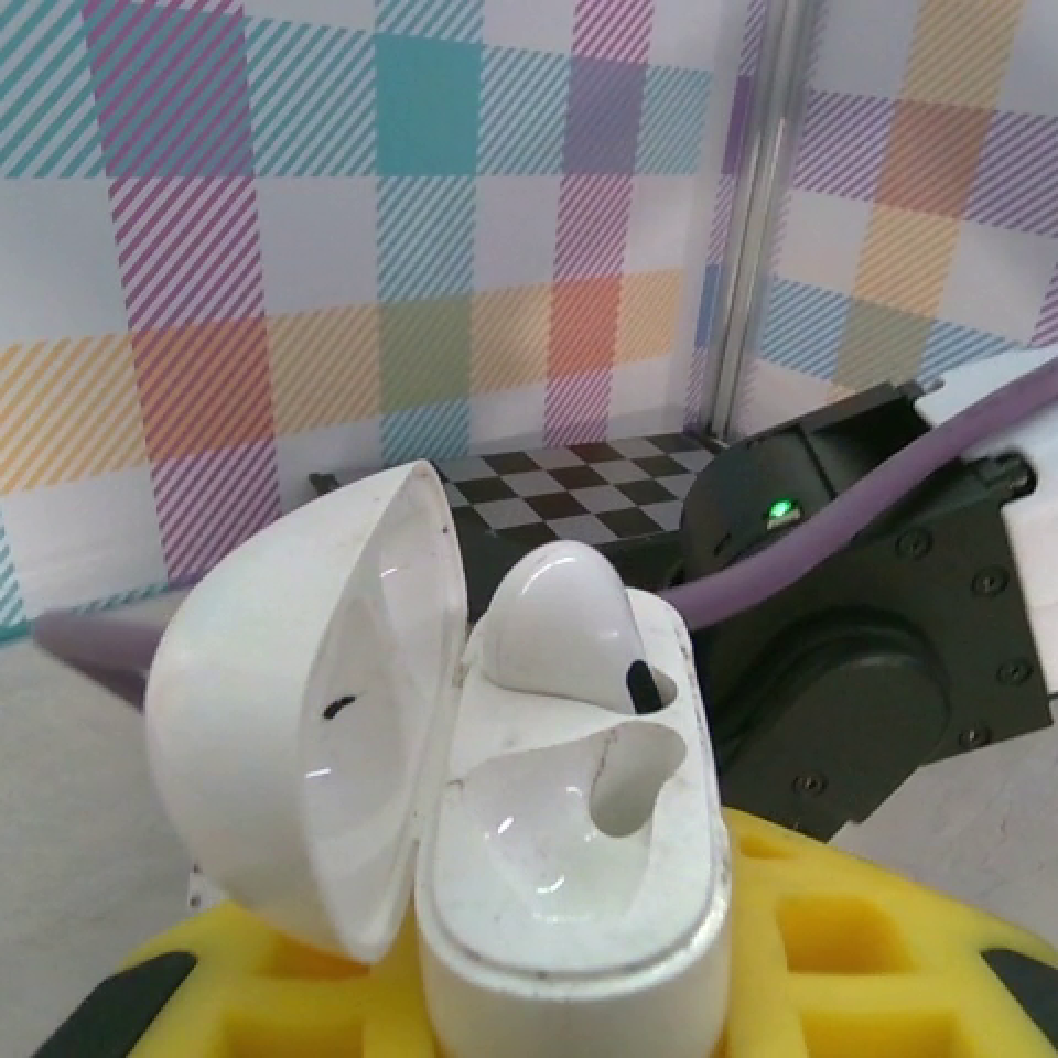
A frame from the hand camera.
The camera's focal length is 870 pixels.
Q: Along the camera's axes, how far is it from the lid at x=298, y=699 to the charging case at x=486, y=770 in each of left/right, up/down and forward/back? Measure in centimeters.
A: 0.9 cm to the right, then 0.8 cm down, then 1.3 cm forward
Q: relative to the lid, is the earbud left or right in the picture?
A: right
